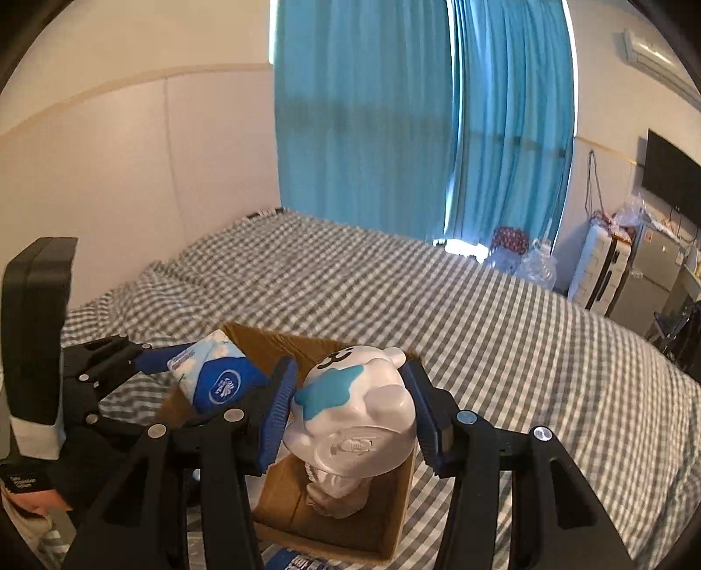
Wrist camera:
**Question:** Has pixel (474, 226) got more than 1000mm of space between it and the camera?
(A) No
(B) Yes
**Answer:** B

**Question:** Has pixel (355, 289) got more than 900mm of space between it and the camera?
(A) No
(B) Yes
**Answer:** A

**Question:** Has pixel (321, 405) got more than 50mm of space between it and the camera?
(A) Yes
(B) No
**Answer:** A

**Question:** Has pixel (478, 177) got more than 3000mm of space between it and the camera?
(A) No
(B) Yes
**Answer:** A

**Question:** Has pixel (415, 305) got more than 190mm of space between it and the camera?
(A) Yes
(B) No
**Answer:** A

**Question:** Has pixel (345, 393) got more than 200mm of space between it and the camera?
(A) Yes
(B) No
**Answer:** B

